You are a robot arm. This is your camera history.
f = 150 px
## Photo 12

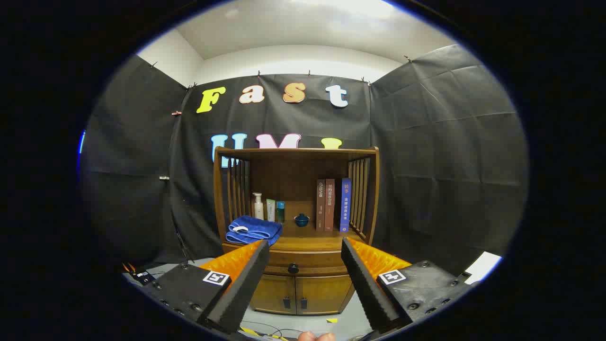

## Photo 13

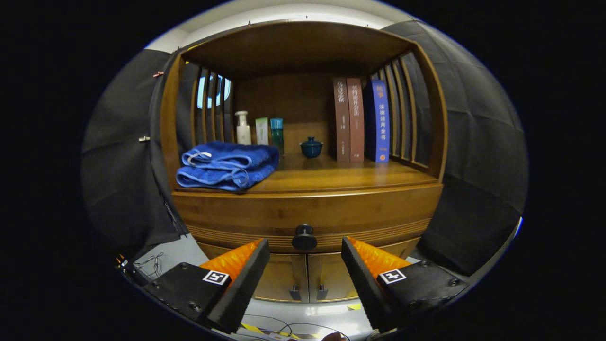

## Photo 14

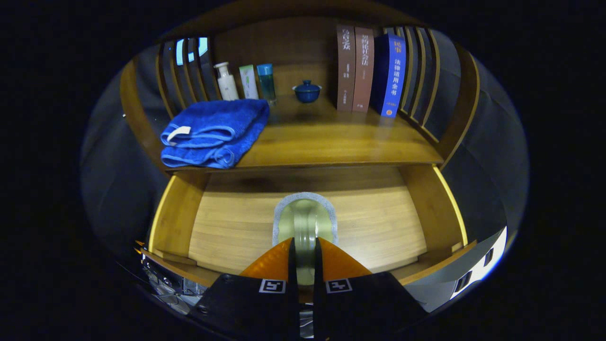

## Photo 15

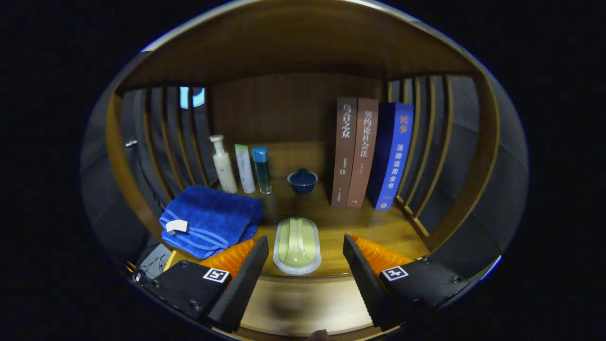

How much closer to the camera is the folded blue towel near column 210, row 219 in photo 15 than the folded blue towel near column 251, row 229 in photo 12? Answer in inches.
11.6 in.
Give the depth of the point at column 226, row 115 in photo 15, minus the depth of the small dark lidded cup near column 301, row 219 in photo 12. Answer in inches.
-12.3 in.
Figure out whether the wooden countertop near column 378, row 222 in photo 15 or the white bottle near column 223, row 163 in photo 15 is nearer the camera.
The wooden countertop.
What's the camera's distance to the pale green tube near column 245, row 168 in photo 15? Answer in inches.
14.4 in.
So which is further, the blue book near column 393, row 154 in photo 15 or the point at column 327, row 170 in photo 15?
The point at column 327, row 170 in photo 15.
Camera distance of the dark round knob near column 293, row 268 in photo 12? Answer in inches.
16.5 in.
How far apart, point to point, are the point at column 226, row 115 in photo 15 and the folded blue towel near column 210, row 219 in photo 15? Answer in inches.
13.5 in.
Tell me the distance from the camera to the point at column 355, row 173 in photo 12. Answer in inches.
26.8 in.
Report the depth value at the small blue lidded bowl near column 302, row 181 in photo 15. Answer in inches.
14.3 in.
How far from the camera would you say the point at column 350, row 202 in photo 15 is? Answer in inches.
13.4 in.
